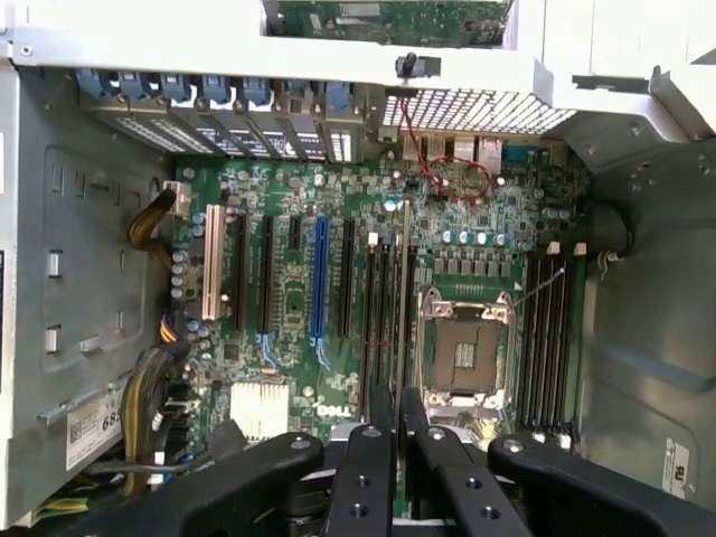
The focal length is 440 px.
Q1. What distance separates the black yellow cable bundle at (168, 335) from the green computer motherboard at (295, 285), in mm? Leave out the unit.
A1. 96

